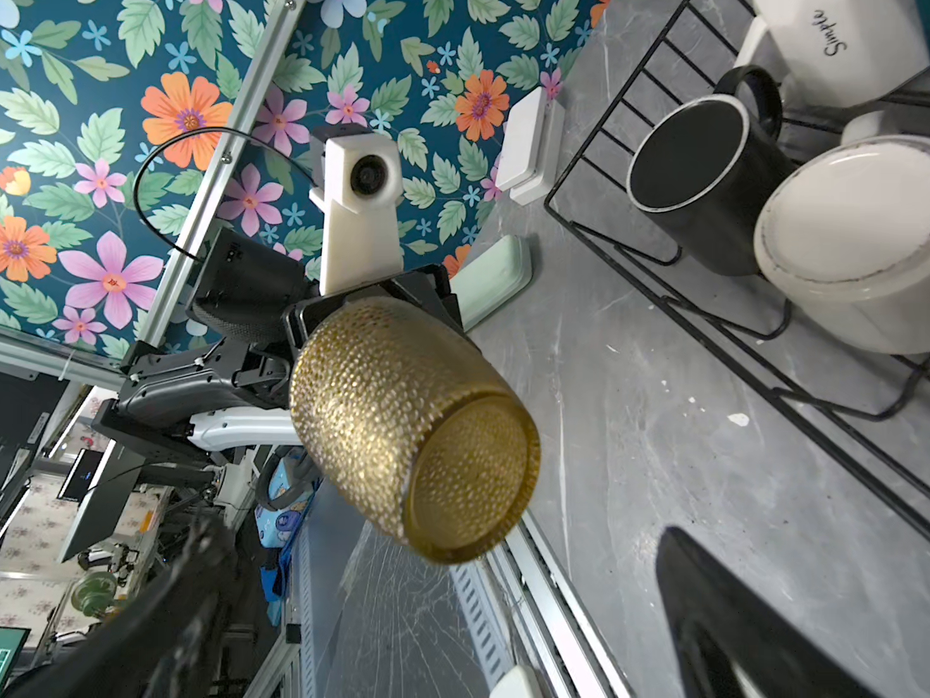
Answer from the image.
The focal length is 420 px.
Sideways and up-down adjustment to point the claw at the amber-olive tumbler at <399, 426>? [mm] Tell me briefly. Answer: Go 10 millimeters left and 7 millimeters up.
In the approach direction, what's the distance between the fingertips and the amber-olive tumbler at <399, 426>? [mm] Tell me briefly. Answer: 29 millimeters ahead.
